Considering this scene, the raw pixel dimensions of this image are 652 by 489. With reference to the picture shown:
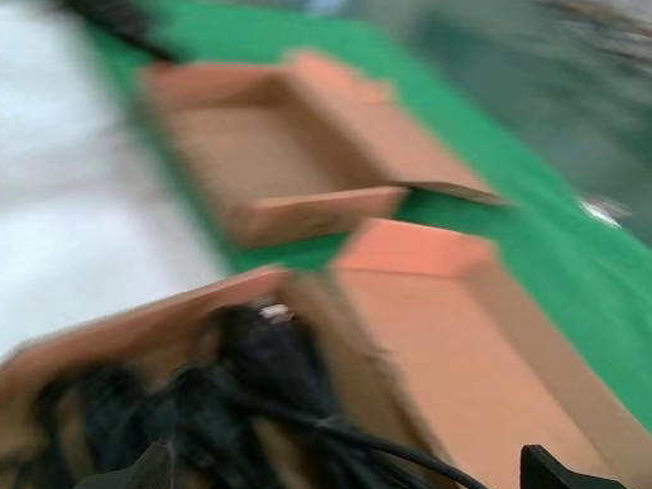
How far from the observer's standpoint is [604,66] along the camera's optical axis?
4.080m

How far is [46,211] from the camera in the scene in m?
0.423

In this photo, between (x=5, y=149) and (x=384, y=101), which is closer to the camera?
(x=5, y=149)

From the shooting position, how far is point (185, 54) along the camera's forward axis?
27.32 inches

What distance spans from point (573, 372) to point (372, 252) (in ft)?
0.681

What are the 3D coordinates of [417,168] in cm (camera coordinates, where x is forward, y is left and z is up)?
(58.6, -10.8, 8.9)

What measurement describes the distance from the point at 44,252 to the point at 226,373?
7.44 inches

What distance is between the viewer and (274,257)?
437mm

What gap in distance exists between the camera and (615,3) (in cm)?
448.8

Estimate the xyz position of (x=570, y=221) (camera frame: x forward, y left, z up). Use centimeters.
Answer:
(65.5, -32.6, 3.0)

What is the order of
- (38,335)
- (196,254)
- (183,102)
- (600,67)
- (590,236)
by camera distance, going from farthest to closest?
(600,67)
(590,236)
(183,102)
(196,254)
(38,335)

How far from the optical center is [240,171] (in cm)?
52.4

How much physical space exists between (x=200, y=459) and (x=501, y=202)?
484 mm

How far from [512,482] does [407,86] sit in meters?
0.681

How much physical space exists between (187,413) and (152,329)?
2.24 inches

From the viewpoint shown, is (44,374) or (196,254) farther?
(196,254)

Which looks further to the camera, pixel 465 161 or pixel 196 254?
pixel 465 161

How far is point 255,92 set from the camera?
2.013ft

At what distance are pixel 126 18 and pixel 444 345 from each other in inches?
15.57

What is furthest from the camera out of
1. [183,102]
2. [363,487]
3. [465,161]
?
[465,161]

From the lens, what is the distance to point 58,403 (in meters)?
0.285

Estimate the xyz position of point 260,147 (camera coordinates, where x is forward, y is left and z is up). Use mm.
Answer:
(570, 74, 111)

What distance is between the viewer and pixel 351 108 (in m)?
0.671
